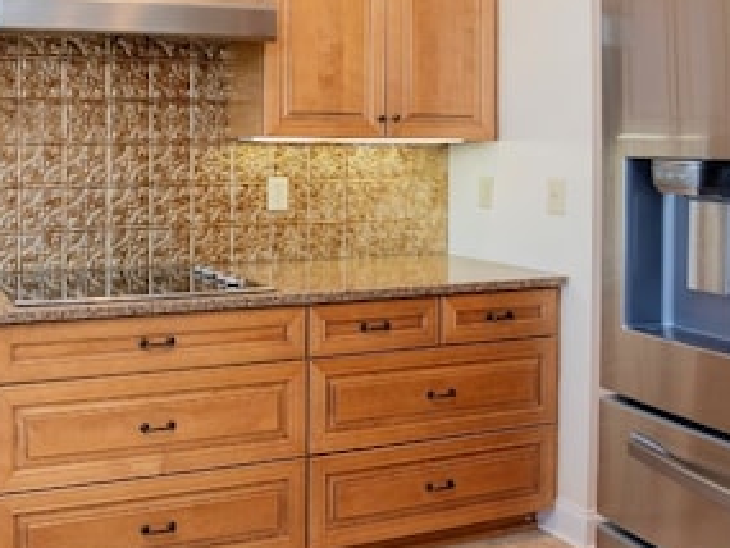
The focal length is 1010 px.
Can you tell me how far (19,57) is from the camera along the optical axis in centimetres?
317

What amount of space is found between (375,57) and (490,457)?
1370 millimetres

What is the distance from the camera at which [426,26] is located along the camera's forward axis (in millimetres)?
3470

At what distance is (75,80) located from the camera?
3.26 m

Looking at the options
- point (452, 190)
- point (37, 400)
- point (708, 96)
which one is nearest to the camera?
point (708, 96)

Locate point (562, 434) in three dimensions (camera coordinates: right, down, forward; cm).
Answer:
(65, 53, 346)

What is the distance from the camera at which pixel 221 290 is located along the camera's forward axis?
294 cm

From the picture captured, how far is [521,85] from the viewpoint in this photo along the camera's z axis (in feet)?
11.6

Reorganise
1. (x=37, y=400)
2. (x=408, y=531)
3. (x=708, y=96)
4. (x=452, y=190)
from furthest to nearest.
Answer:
1. (x=452, y=190)
2. (x=408, y=531)
3. (x=37, y=400)
4. (x=708, y=96)

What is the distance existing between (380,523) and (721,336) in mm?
1700

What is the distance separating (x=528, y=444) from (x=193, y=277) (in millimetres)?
1232

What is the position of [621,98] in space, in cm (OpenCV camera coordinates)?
(43, -30, 173)

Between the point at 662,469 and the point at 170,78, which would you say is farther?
the point at 170,78

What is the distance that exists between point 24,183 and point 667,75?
2.25 metres

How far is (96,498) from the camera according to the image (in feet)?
8.97

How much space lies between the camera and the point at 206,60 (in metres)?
3.46

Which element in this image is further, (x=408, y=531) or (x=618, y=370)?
(x=408, y=531)

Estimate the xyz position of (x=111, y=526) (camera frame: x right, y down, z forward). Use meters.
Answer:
(-0.70, 0.69, 2.76)

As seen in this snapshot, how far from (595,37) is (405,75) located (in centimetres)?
63

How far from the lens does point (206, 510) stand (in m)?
2.88

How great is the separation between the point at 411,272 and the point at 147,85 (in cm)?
110

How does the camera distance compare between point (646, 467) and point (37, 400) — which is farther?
point (37, 400)

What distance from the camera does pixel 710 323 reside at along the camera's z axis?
67.2 inches
